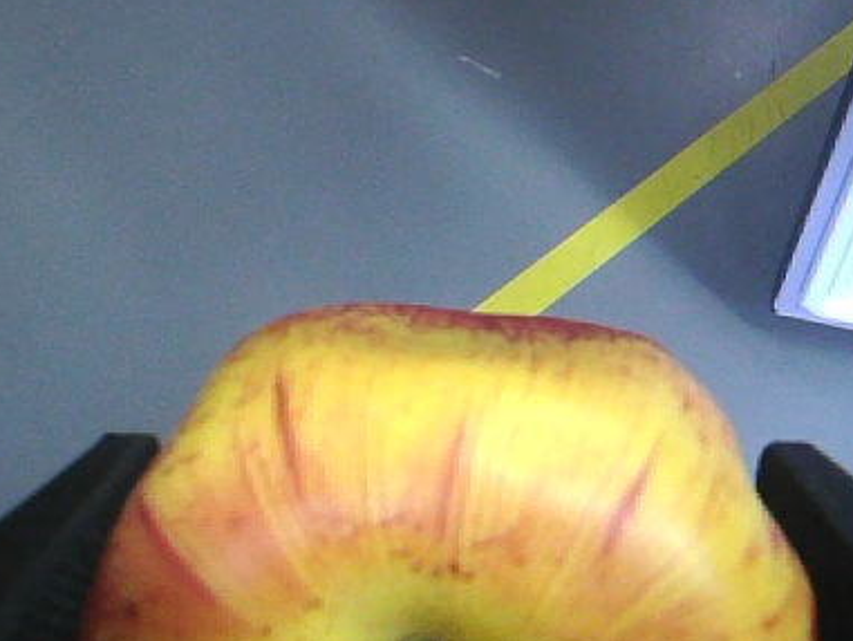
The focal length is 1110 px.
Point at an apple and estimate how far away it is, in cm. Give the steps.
Position in the image: (444, 563)
Edge pixels: (101, 560), (798, 560)
Apparent span = 798 - 101 = 697 px
Actual span: about 6.1 cm
Depth = focal length * actual span / apparent span = 1110 * 6.1 / 697 = 9.7 cm
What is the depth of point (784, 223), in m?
1.305
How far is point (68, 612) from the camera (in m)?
0.091
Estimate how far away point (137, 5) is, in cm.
157.4
